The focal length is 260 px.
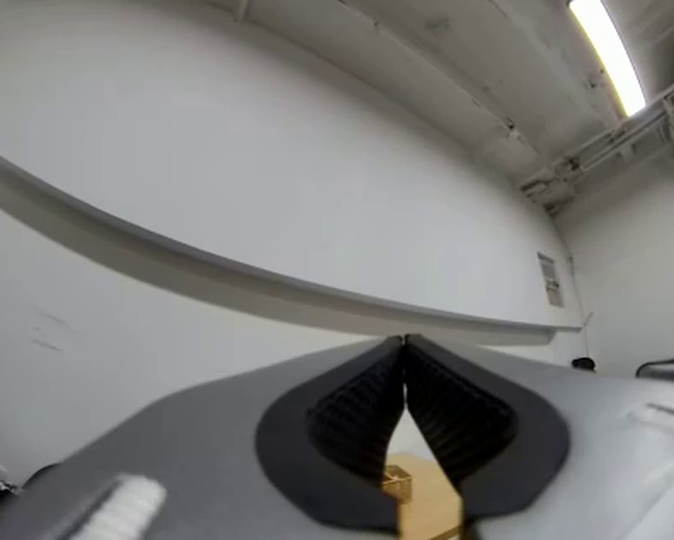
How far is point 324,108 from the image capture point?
138.1cm

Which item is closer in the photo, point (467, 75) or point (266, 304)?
point (266, 304)

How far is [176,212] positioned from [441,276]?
4.309 feet

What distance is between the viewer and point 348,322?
4.149 feet

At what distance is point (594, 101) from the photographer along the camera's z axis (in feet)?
4.20

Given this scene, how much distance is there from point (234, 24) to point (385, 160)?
142.5 centimetres

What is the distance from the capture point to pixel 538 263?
2017 mm

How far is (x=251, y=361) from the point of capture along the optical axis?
3.425ft

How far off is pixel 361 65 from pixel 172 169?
1508mm

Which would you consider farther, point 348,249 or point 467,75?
point 467,75

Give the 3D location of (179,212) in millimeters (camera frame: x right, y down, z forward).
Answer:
(-598, -193, 912)

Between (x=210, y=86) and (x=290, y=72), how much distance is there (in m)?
0.54

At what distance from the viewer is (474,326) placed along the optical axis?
161.8cm

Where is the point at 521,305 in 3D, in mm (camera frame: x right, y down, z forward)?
(1390, 336, 1673)

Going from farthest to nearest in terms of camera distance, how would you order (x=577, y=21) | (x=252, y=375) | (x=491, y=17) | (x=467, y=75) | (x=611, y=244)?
1. (x=611, y=244)
2. (x=467, y=75)
3. (x=491, y=17)
4. (x=577, y=21)
5. (x=252, y=375)

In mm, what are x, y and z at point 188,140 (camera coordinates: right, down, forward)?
(-671, -521, 983)

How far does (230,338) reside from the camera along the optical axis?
1038 mm

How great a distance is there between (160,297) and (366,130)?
1.43 meters

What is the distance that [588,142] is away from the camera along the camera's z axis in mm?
1626

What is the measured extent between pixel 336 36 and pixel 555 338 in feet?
10.75

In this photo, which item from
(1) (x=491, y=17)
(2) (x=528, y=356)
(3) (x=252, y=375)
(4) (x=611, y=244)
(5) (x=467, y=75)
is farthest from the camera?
(4) (x=611, y=244)

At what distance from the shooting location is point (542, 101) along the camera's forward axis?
1.51 metres

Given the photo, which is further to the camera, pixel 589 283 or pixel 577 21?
pixel 589 283
